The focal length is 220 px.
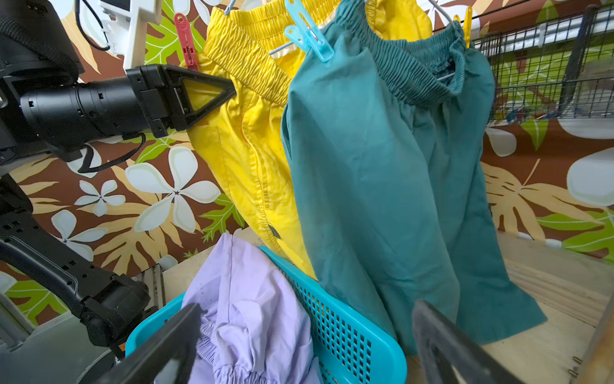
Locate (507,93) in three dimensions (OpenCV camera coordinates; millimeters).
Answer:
(419, -188, 445)

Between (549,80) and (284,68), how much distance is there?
49.5 centimetres

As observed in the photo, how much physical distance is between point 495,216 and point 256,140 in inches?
24.47

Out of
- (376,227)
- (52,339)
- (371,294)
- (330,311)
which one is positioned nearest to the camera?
(376,227)

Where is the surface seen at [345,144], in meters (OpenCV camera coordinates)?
(0.035, -0.039, 0.192)

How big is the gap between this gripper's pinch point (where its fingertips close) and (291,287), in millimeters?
276

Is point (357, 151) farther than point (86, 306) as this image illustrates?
No

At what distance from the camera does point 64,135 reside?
22.7 cm

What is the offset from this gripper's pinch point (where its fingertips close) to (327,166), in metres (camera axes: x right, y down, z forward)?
(0.020, -0.073, 0.111)

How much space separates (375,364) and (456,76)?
362 mm

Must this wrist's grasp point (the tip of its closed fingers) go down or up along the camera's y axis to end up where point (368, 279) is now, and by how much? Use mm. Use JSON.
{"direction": "down", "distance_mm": 41}

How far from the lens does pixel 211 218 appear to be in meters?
0.773

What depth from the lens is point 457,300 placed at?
237mm

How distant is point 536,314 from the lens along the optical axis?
1.087ft

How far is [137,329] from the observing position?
351 mm

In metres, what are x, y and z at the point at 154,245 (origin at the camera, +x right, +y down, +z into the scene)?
(-0.479, 0.160, 0.683)

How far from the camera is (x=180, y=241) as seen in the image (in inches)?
28.58

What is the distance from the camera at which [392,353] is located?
0.240 metres

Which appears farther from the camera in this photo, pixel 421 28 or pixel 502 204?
pixel 502 204

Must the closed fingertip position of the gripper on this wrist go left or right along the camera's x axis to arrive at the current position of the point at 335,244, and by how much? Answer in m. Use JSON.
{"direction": "right", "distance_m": 0.030}

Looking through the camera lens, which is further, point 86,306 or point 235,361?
point 86,306

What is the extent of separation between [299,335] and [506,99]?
1.923 ft

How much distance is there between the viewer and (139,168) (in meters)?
0.618

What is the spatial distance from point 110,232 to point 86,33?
1.527ft

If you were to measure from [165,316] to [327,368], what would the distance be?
28.7 centimetres

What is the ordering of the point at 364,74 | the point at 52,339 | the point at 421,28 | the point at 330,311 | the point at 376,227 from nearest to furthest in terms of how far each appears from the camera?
the point at 364,74 → the point at 376,227 → the point at 330,311 → the point at 421,28 → the point at 52,339

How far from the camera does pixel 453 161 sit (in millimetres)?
362
